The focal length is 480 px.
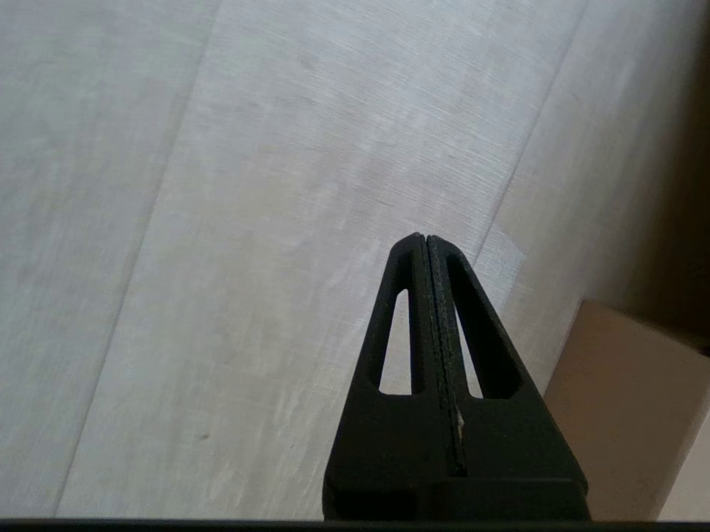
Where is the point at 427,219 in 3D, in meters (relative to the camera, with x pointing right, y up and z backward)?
(0.047, 0.030, -0.308)

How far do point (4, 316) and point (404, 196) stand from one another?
244 mm

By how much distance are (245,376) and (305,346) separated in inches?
1.70

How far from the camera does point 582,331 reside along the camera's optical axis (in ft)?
1.081

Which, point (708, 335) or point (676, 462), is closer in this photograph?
point (676, 462)

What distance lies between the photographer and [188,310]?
299 mm

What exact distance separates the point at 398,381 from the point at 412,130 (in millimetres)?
166

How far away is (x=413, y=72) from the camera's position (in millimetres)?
287

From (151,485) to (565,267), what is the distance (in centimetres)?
31.6

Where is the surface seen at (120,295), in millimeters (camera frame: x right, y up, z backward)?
(-138, -18, -292)

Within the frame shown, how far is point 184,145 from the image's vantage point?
10.97 inches

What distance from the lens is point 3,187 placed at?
0.271m

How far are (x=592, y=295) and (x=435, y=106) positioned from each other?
0.581ft

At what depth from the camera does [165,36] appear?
266mm

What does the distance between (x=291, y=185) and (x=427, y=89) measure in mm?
101

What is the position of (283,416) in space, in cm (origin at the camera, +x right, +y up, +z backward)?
(-4.7, -10.1, -32.3)

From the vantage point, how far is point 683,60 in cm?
31.0

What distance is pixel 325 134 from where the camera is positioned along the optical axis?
0.945ft

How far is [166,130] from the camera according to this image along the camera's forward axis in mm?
276
